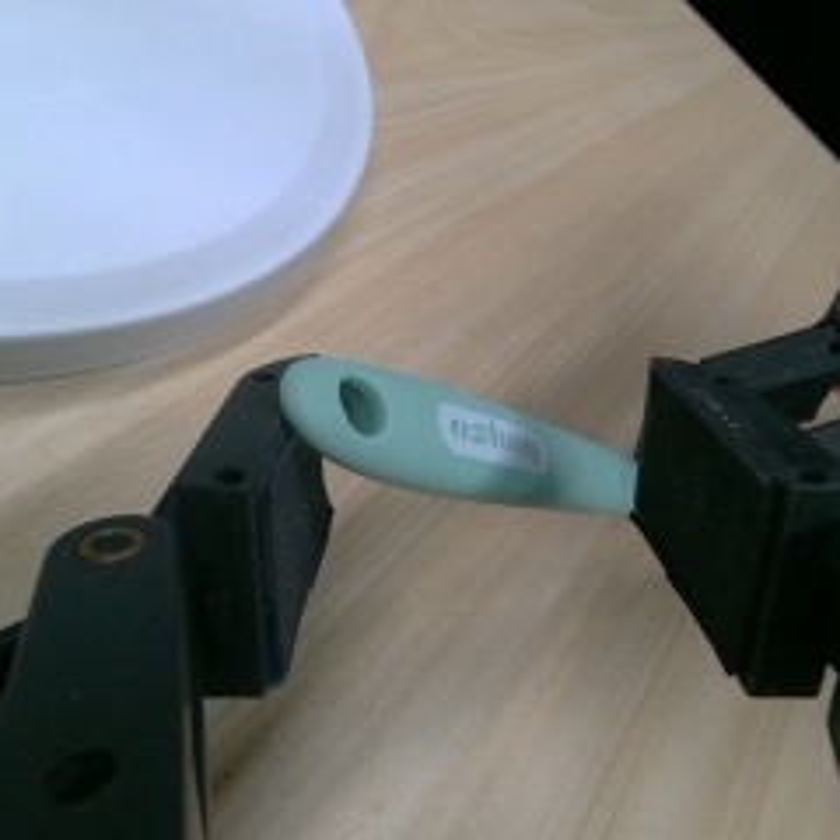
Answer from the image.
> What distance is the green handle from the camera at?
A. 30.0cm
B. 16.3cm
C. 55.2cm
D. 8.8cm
D.
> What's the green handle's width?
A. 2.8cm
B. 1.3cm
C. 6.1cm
B.
